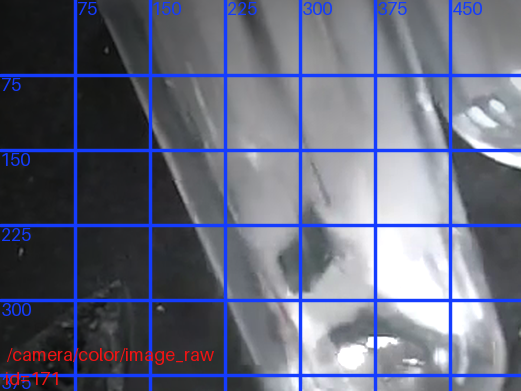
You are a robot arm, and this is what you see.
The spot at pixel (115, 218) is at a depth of 5.2 inches.
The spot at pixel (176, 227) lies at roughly 5.3 inches from the camera.
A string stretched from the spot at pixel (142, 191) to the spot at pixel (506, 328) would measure 3.3 inches.
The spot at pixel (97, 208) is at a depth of 5.2 inches.
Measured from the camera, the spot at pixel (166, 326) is 5.4 inches away.
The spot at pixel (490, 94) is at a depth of 5.3 inches.
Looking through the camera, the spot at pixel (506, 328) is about 5.9 inches away.
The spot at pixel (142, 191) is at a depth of 5.2 inches.
